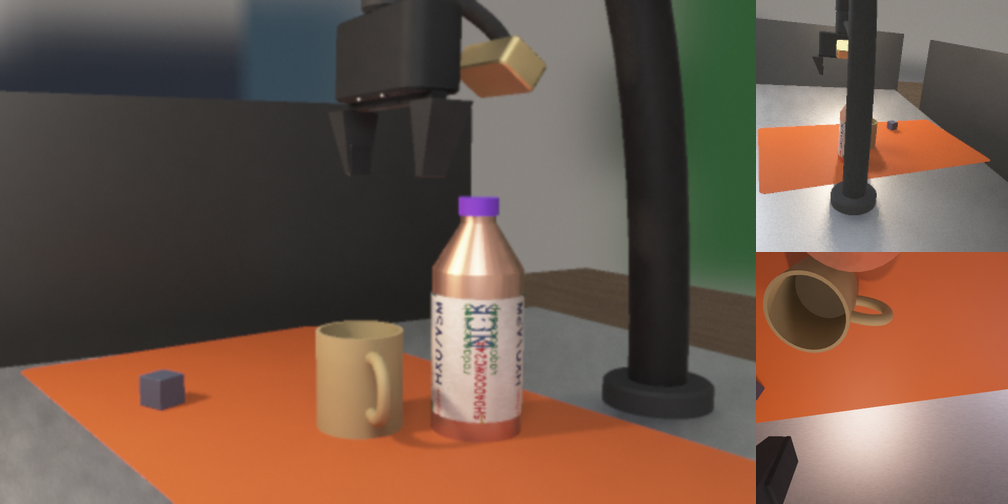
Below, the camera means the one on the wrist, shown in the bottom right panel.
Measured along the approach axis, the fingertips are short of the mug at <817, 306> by 0.190m.
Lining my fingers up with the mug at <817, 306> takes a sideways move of 0.084m left.
